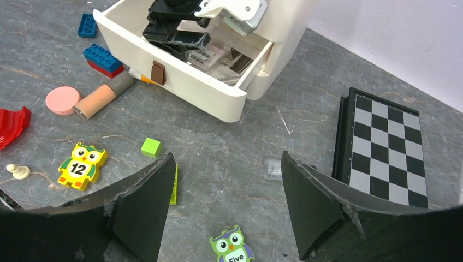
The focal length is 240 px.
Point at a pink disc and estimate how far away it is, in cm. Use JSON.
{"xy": [63, 97], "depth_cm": 42.0}
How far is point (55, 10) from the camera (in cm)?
53.8
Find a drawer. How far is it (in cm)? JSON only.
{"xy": [219, 98], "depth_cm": 33.5}
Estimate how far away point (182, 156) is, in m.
0.419
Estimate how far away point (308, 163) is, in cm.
44.9
